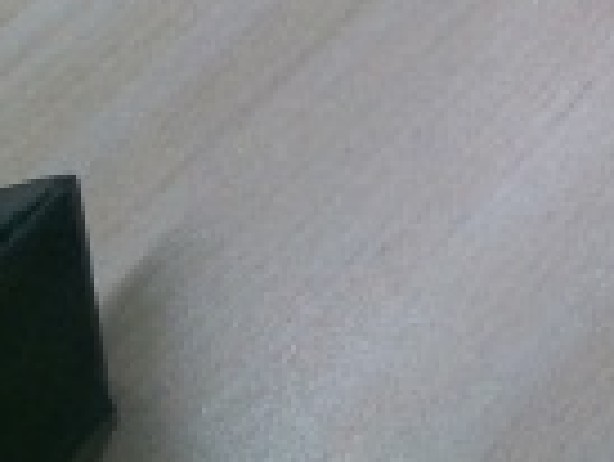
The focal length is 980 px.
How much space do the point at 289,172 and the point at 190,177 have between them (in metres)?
0.011

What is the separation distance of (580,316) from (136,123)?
55 mm

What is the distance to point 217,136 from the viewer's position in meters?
0.114

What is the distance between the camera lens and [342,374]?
102 millimetres

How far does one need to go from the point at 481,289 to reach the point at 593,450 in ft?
0.066

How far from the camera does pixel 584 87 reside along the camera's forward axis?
11.0 cm

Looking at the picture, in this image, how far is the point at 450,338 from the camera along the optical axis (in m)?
0.101

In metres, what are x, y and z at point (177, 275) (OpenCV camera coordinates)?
(-0.013, 0.005, 0.109)

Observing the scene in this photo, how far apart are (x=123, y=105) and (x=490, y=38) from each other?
1.73 inches

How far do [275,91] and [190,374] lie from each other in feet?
0.110

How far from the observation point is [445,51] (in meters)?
0.114

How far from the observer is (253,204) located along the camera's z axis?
11.1 centimetres

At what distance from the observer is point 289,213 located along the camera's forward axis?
0.109 meters

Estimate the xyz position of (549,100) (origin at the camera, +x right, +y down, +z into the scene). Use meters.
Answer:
(0.028, -0.015, 0.110)

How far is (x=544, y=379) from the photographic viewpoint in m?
0.098

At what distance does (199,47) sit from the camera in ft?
0.391

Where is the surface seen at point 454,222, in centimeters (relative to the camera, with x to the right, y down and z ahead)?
(1.6, -0.1, 10.6)

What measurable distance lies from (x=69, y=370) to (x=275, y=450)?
2.4 centimetres
